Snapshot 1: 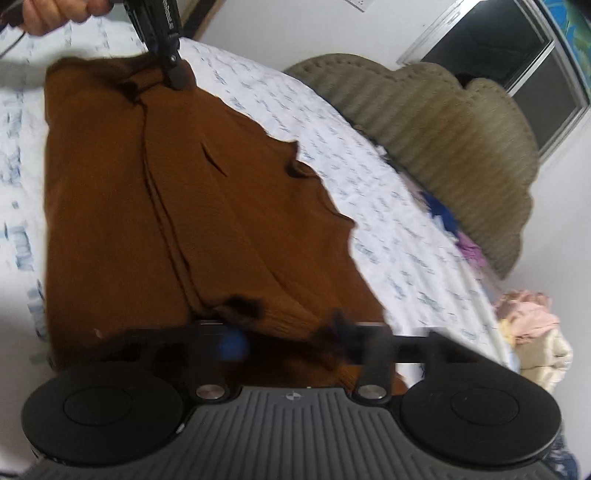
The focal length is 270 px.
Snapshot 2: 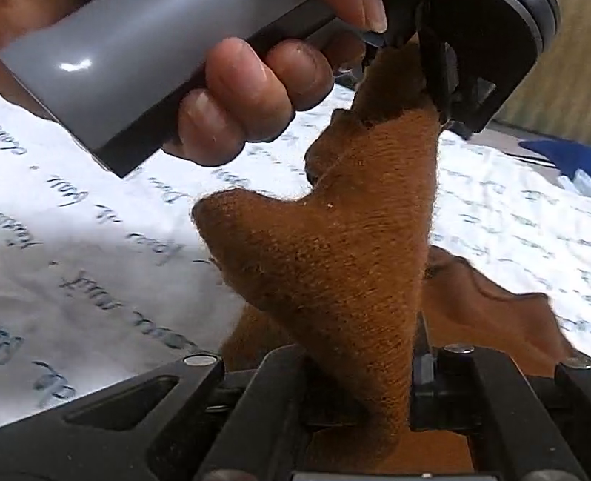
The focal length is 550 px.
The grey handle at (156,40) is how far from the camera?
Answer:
Roughly 11.8 cm.
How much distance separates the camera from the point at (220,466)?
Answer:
Roughly 6.4 cm.
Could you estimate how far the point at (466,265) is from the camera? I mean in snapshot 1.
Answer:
Roughly 57.4 cm.
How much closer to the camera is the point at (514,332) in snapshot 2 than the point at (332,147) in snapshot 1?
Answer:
20.7 cm.
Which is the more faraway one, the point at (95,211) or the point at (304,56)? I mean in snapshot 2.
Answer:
The point at (95,211).
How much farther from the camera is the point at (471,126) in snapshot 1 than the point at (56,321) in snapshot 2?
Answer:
83.8 cm.
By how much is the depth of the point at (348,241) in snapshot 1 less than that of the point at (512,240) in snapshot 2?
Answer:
18.7 cm.
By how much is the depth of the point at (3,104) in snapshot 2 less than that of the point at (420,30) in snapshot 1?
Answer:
46.9 cm.
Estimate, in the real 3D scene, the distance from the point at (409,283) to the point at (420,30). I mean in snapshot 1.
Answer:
Roughly 125.8 cm.
